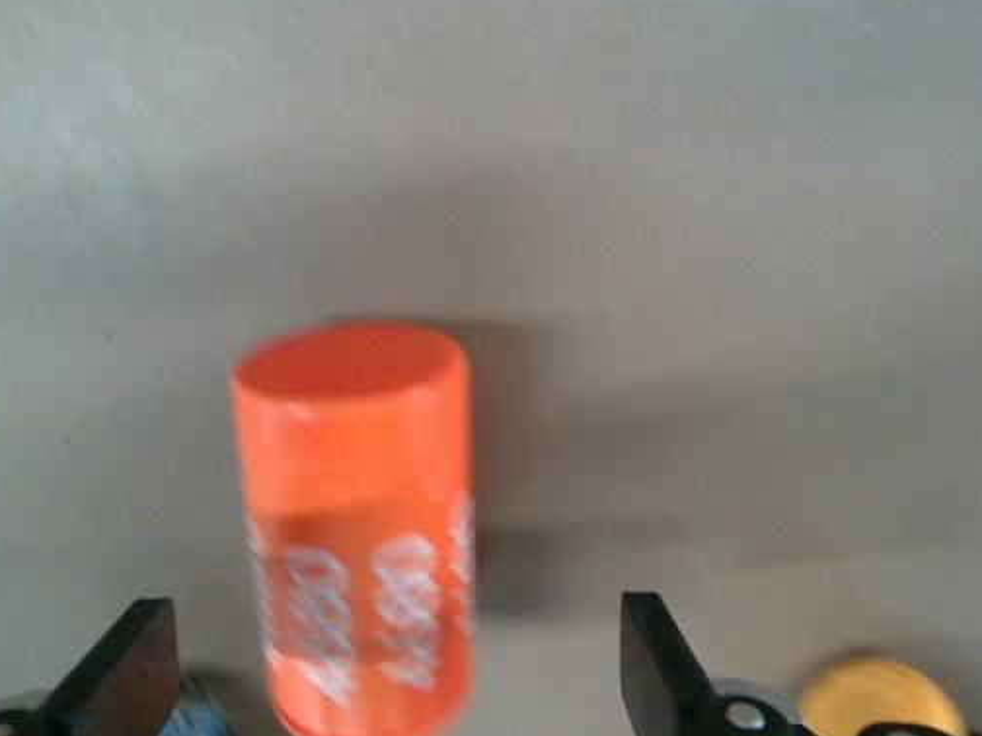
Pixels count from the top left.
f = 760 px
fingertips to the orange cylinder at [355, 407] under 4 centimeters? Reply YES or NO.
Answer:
NO.
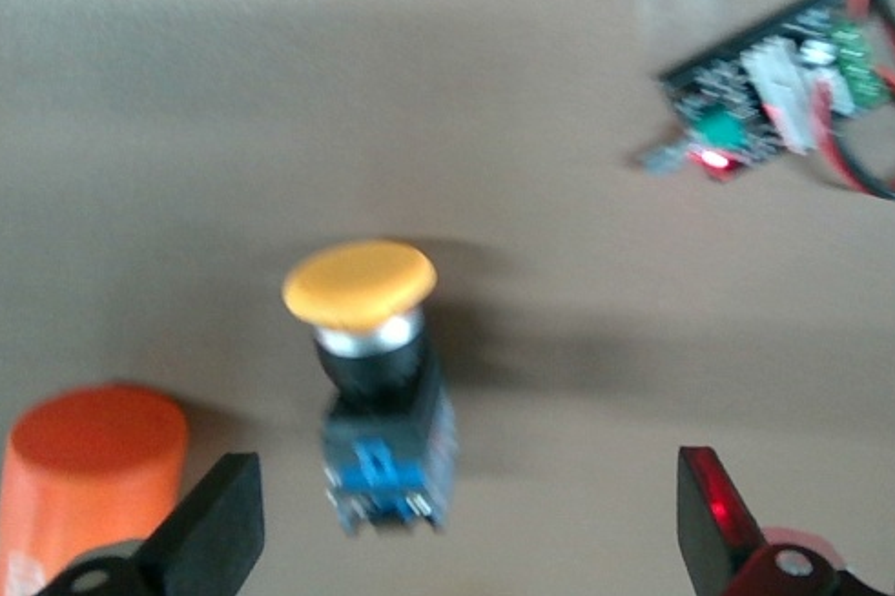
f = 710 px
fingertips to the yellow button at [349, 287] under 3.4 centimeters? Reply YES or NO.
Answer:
NO.
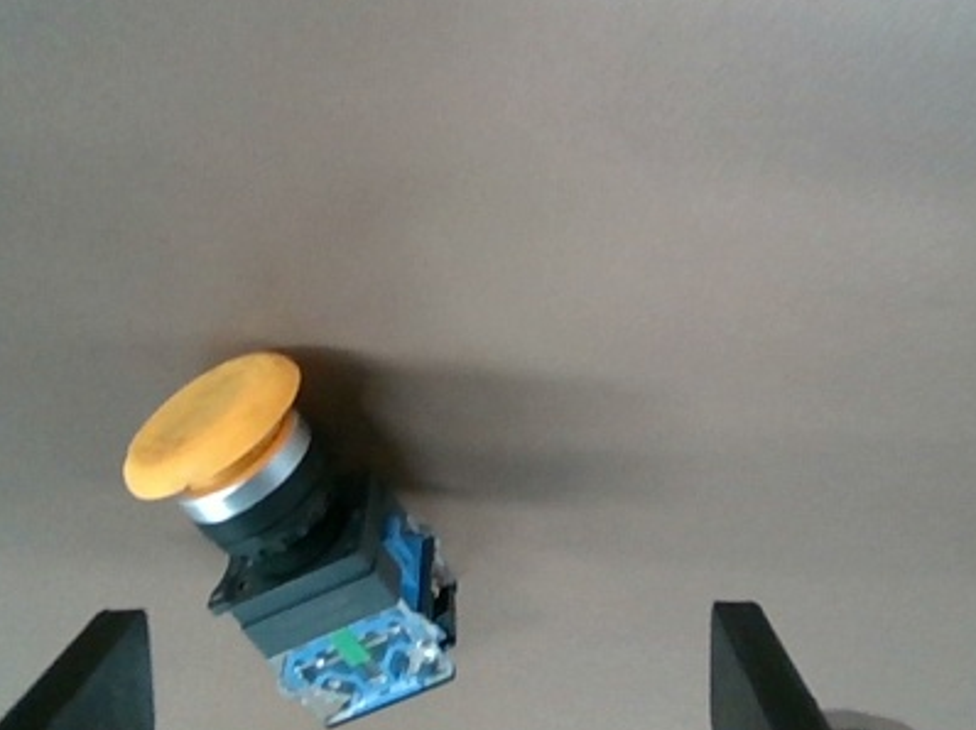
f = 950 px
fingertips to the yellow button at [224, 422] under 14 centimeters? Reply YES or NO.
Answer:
YES.
